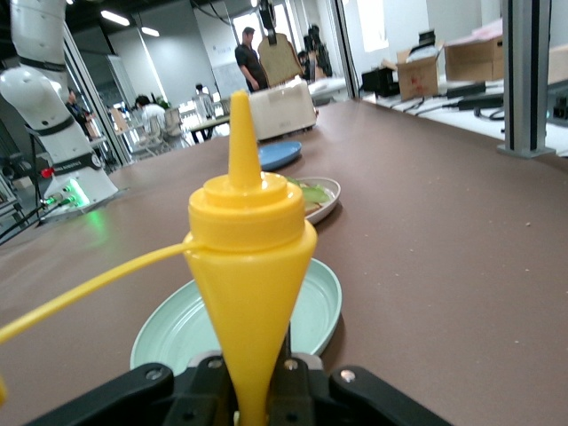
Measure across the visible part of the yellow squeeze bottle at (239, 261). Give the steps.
Real size ≈ 4.1 cm
Edges: (194, 276), (316, 237)
Apparent size = √((316 − 194)² + (276 − 237)²) = 128 px
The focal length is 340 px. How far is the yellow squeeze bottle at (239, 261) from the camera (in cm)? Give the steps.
Distance from the camera = focal length × real size ÷ apparent size = 340 × 4.1 ÷ 128 = 10.9 cm
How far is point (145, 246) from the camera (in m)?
0.612
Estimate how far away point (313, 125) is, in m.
1.223
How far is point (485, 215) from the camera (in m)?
0.404
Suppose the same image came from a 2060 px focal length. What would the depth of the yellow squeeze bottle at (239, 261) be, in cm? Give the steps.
Distance from the camera = focal length × real size ÷ apparent size = 2060 × 4.1 ÷ 128 = 66.0 cm
